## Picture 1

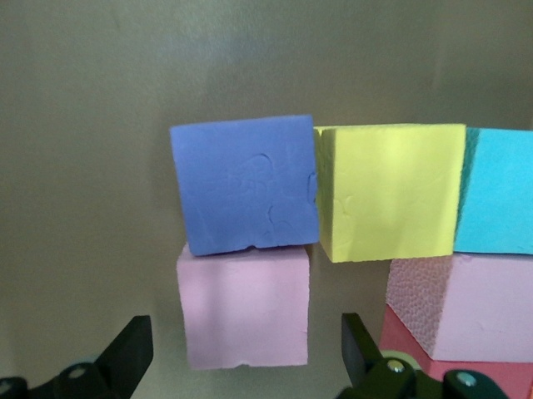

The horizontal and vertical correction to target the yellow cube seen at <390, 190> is 6.4 cm right and 6.6 cm up.
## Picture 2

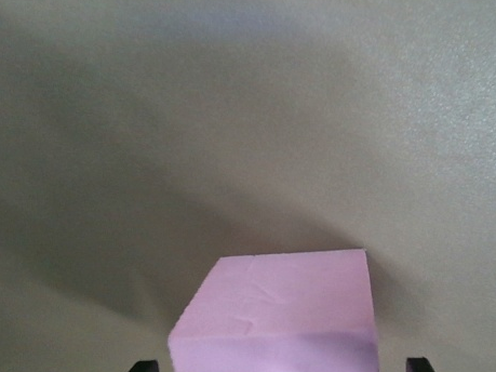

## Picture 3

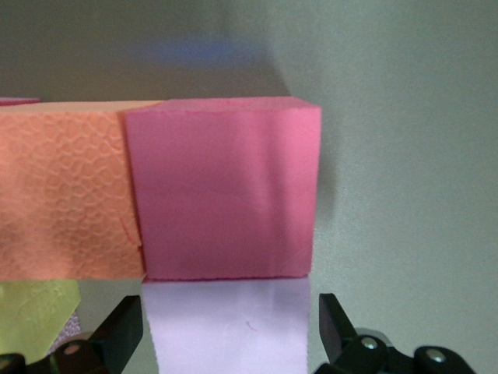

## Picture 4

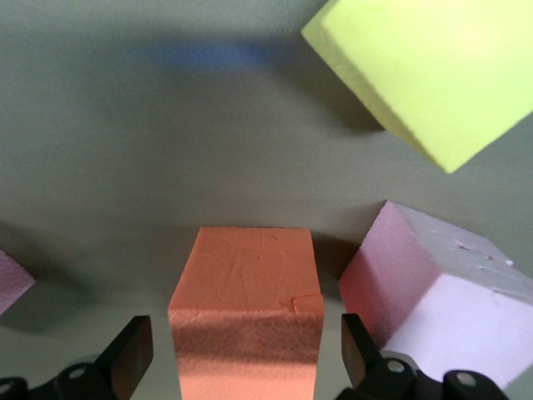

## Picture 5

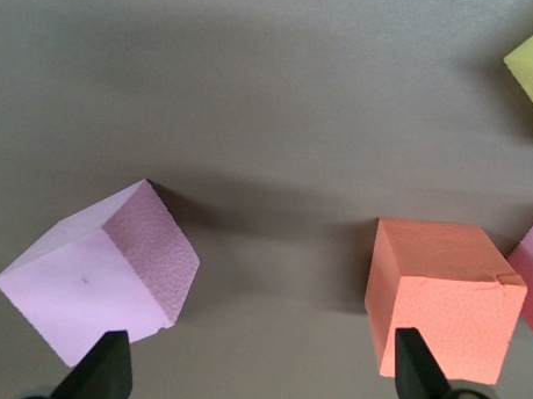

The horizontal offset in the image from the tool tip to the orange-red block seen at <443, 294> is 8.0 cm right.
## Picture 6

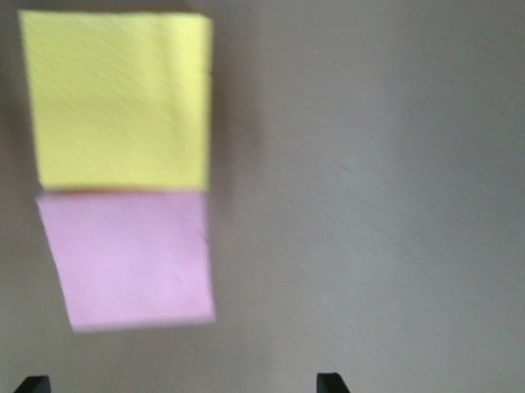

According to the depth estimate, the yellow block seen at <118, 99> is 15.6 cm from the camera.
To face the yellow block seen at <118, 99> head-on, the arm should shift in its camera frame up.
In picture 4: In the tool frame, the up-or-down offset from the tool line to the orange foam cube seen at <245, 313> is 2.3 cm up.
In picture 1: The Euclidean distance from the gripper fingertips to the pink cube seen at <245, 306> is 1.7 cm.
